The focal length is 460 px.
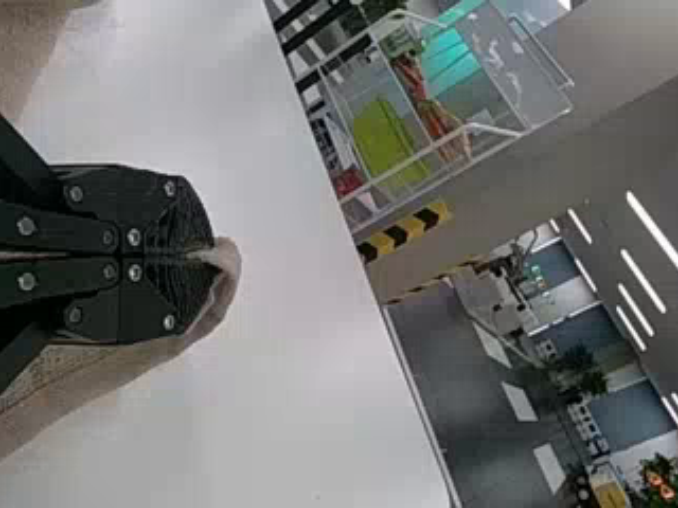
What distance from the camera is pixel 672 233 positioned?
16.726 feet

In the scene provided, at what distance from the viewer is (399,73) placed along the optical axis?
1.93m

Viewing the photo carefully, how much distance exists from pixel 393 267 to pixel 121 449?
2.57m

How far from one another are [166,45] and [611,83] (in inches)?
90.04

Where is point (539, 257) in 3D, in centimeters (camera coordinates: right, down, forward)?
(424.6, 6.8, 946.7)

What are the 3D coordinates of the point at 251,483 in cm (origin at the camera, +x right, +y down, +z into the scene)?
(-4.7, 12.5, 25.3)

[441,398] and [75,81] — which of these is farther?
[441,398]

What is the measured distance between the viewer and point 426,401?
3.19m

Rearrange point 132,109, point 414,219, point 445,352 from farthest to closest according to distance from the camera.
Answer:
point 445,352
point 414,219
point 132,109

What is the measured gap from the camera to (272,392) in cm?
31.0

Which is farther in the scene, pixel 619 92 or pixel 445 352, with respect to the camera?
pixel 445 352

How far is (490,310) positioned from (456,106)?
220.13 inches

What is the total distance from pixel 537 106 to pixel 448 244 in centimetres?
106.7

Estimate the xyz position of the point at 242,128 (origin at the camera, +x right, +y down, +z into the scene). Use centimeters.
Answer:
(-10.4, -13.7, 50.7)

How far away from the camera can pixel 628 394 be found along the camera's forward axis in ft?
32.19

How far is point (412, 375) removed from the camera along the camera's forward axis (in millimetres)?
3203

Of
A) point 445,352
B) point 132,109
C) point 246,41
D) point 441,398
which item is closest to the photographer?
point 132,109

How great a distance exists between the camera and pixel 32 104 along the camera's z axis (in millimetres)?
259

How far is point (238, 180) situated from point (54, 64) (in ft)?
0.56

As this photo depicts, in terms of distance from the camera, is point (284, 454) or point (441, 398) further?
point (441, 398)

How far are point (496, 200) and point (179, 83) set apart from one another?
2.23m

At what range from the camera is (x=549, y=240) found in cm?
945.3

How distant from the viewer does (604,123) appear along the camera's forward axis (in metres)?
2.10
